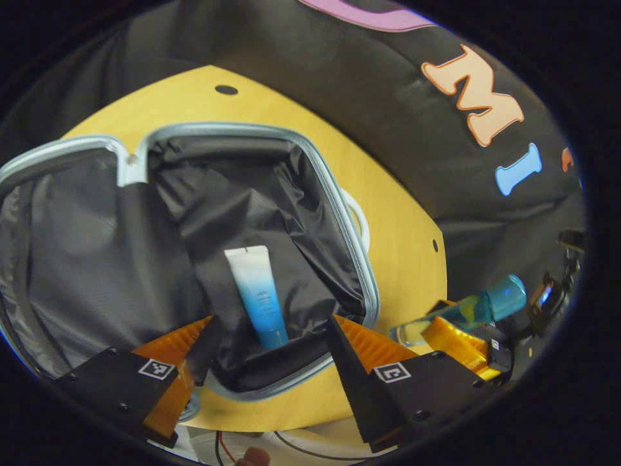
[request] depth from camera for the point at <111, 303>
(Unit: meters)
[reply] The point at <111, 303> sits about 0.085 m away.
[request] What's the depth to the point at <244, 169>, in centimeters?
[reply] The point at <244, 169> sits about 25.8 cm away.
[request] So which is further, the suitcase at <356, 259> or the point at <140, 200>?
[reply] My answer is the suitcase at <356, 259>.
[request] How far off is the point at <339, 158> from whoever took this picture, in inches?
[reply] Its depth is about 17.6 in.
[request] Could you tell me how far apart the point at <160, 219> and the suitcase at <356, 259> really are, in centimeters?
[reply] About 21.8 cm.
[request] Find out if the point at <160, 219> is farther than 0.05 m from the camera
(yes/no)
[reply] yes
